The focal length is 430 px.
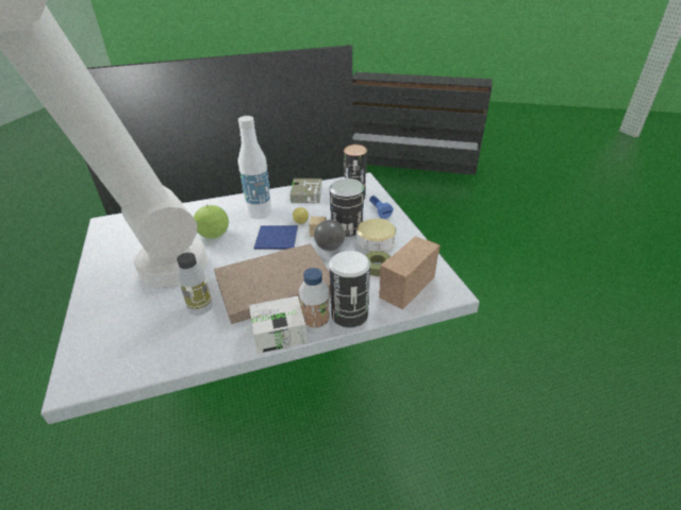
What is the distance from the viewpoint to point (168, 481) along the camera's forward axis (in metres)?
1.228

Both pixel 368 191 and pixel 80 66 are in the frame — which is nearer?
pixel 80 66

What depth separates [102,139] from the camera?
25.90 inches

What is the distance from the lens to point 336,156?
1.349 m

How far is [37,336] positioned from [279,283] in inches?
55.24

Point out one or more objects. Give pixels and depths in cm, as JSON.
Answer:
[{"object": "bottle", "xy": [315, 301], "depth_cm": 68.8}, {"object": "can", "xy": [355, 164], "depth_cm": 101.0}, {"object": "box", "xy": [305, 191], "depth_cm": 107.6}]

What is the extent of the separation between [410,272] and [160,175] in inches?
32.43

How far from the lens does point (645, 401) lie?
141.1 cm

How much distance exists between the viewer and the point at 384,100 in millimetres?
2483

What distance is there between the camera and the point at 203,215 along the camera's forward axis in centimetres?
91.8

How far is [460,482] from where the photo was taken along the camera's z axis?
1.213 m

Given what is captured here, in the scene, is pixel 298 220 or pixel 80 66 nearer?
pixel 80 66

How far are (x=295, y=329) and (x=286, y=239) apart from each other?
0.995 feet

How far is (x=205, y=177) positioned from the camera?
1.257 metres

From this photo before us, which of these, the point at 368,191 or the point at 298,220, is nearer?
the point at 298,220

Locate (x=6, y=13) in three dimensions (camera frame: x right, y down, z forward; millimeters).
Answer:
(-398, -289, 516)

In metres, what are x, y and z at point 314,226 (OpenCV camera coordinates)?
(-0.057, -0.062, 0.945)

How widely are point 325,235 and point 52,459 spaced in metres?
1.126
